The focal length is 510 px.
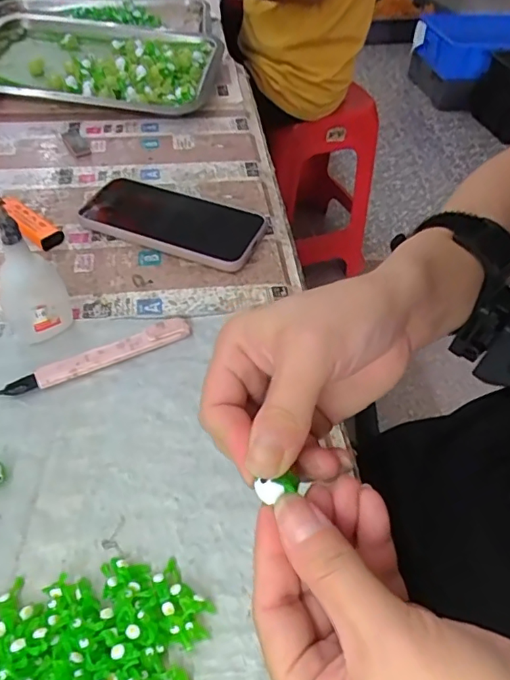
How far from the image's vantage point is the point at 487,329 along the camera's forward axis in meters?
0.28

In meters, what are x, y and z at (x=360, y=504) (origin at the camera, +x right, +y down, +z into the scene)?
(0.038, 0.059, 0.186)

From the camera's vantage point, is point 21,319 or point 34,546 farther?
point 21,319

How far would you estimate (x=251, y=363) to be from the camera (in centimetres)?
21.3

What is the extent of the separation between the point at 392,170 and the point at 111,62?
1791 mm

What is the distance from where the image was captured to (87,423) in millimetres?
331

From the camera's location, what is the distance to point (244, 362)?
21.3 centimetres

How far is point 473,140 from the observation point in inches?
97.57

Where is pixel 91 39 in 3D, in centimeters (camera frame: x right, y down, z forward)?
(-22.6, -41.4, 71.0)

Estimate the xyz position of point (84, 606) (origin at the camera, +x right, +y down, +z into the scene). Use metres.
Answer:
(-0.084, 0.132, 0.248)

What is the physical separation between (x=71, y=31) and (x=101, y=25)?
0.05 m

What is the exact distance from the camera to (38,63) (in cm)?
64.9

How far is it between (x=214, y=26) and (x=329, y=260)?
847 millimetres

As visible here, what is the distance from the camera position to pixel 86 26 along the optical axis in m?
0.73

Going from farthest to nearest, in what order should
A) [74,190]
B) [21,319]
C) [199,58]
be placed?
1. [199,58]
2. [74,190]
3. [21,319]

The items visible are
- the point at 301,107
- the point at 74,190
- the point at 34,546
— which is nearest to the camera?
the point at 34,546

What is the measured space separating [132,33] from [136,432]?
0.63 metres

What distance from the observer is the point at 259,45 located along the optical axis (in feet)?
3.75

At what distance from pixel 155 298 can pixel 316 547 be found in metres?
0.29

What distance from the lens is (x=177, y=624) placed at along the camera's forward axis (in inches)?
9.67

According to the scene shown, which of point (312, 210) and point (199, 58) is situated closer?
point (199, 58)

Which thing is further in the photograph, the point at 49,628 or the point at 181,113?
the point at 181,113

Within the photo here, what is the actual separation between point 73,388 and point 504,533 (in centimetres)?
28.4
